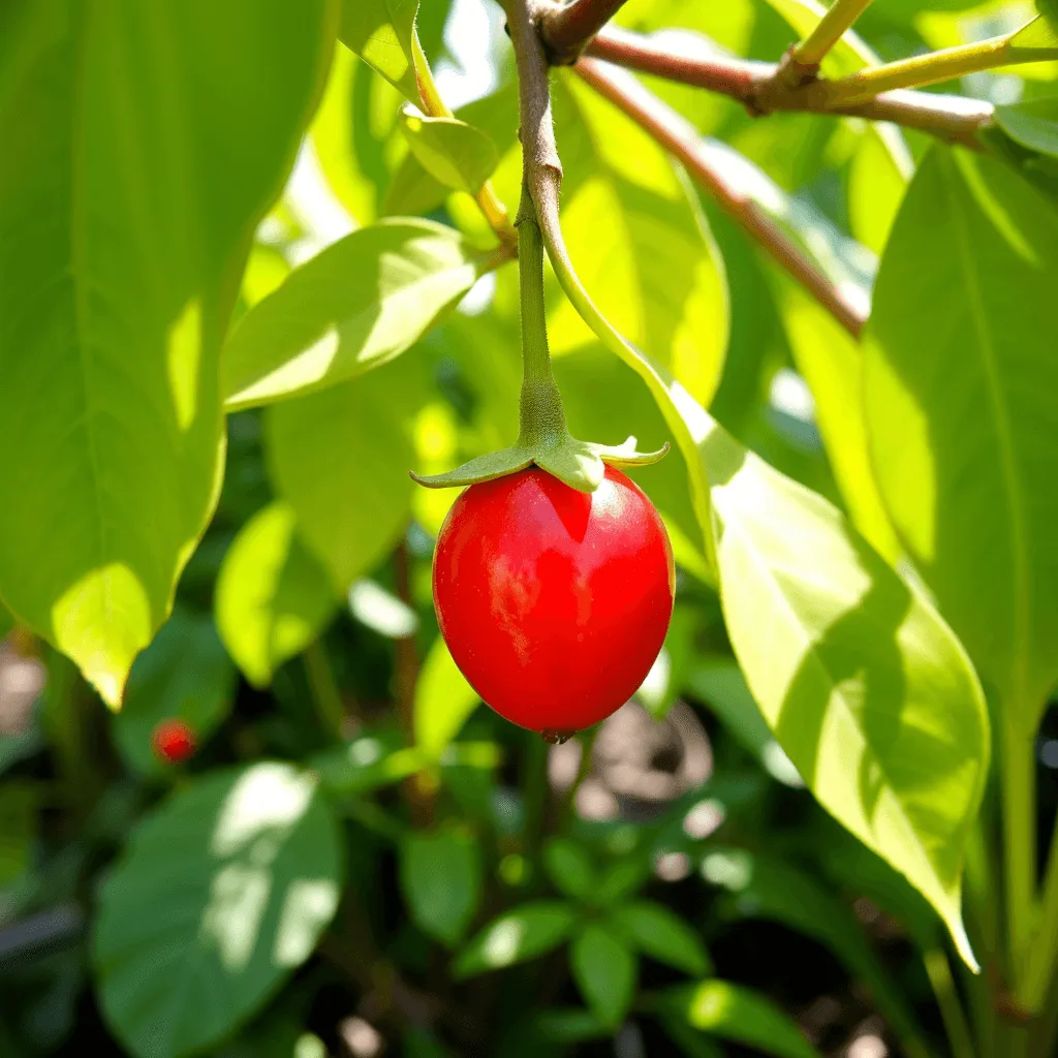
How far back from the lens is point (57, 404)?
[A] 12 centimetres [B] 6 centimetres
[A] 12 centimetres
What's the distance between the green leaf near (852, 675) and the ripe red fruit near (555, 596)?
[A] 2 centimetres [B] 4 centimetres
[B] 4 centimetres
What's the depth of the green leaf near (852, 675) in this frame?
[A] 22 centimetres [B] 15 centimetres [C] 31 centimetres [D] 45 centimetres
[B] 15 centimetres
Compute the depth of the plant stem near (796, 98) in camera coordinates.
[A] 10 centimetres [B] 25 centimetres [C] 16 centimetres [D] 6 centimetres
[C] 16 centimetres
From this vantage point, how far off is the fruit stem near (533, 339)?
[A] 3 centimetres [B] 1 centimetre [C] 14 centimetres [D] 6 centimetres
[C] 14 centimetres
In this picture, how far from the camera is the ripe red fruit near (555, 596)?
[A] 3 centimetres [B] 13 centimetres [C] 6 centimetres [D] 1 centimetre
[B] 13 centimetres
